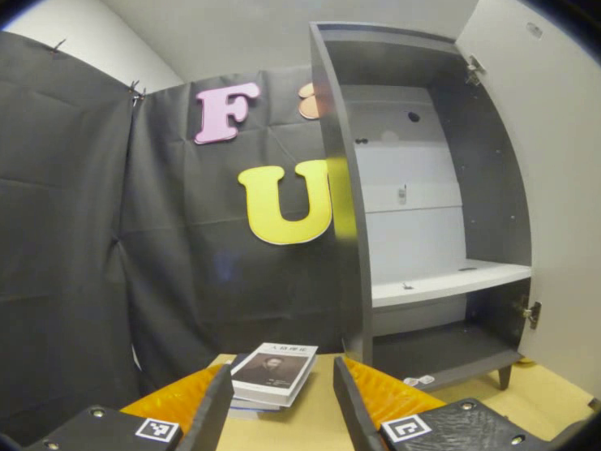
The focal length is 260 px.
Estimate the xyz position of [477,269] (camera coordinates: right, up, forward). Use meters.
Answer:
(0.386, -0.101, 0.460)

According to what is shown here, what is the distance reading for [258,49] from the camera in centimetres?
190.8

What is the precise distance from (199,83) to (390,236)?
115.1 cm

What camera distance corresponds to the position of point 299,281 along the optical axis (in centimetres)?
89.3

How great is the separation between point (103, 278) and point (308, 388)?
813 mm

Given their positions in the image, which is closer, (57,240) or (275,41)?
(57,240)

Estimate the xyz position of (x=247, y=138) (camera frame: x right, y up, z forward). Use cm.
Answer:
(-20.3, 39.6, 96.3)

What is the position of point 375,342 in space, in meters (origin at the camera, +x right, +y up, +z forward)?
(0.196, -0.330, 0.571)

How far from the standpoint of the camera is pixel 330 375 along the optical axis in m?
0.646

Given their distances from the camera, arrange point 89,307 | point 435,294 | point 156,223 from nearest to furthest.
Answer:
point 435,294
point 89,307
point 156,223

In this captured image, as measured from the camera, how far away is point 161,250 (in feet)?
2.912

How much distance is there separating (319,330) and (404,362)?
0.471 m

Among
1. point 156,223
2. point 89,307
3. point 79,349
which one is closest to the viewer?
point 79,349

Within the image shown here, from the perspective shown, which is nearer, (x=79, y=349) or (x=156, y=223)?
(x=79, y=349)

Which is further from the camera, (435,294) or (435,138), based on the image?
(435,138)

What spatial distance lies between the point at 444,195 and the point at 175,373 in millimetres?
1295

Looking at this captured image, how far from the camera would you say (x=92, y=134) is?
72.4 cm

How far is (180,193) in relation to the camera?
928 millimetres

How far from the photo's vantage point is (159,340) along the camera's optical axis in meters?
0.870

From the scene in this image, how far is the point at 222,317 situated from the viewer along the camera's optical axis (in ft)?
2.921

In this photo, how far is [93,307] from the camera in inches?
25.24

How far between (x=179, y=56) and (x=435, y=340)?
2913 millimetres

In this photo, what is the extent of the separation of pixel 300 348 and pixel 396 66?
0.938 meters
